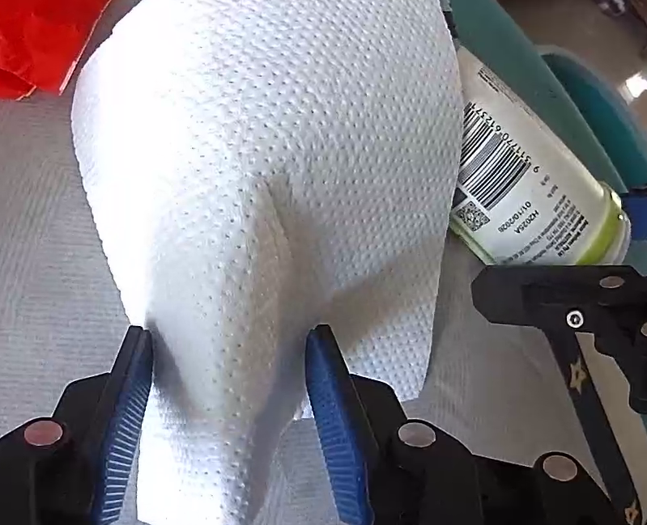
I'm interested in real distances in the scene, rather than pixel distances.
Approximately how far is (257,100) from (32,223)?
0.237ft

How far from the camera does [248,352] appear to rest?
0.349 ft

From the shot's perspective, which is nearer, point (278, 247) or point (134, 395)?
point (134, 395)

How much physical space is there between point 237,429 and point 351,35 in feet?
0.326

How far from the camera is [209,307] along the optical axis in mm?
105

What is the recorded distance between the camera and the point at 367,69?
0.119 meters

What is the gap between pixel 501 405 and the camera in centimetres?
17.1

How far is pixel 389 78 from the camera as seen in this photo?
12.2 cm

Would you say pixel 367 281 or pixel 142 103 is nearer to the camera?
pixel 142 103

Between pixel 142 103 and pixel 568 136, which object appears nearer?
pixel 142 103

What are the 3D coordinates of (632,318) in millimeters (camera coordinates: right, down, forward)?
(79, 15, 108)

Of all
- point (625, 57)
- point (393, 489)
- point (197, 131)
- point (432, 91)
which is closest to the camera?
point (393, 489)

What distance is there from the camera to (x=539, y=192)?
0.143 metres

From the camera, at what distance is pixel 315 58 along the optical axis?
0.114 meters

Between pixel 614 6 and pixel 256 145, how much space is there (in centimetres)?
208.4

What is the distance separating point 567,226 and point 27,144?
16.8cm

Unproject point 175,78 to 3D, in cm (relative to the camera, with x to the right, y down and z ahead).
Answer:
(-3.4, -4.4, 10.9)

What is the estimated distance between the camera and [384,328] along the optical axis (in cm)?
14.1

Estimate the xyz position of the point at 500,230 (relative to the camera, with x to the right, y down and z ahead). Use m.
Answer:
(0.057, -0.009, 0.152)

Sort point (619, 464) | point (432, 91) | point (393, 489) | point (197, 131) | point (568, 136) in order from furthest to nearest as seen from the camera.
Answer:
point (568, 136)
point (619, 464)
point (432, 91)
point (197, 131)
point (393, 489)

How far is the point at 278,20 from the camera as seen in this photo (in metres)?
0.112

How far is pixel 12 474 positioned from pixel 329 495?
0.322ft

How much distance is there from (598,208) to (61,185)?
167mm
